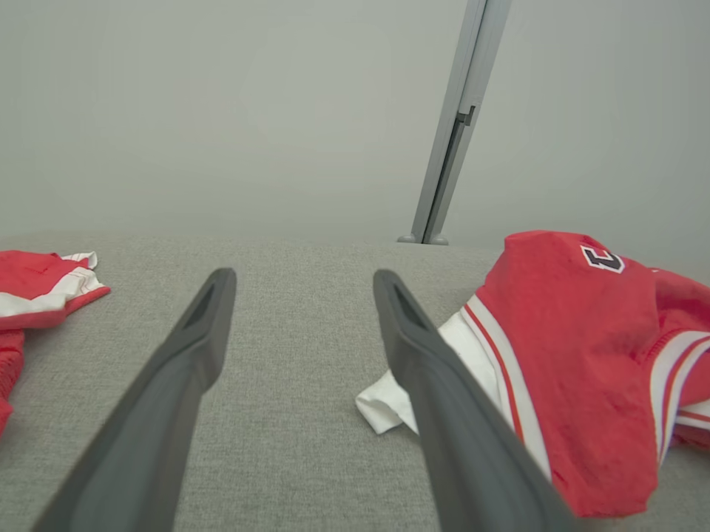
Operator: Work out how far the post at (x=457, y=125) is from point (x=533, y=160). Reply in plain English.
Robot: Roughly 16.7 cm in a straight line.
Operator: Is point (x=143, y=324) in excess of 60 cm from the lens? Write 1 for yes and 0 for no.
Robot: 0
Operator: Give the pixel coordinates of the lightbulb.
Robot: I can't tell, because I don't see any lightbulb.
Operator: please estimate depth for point (x=296, y=258)
Reply in plain English.
Robot: The camera is 38.8 cm from point (x=296, y=258).
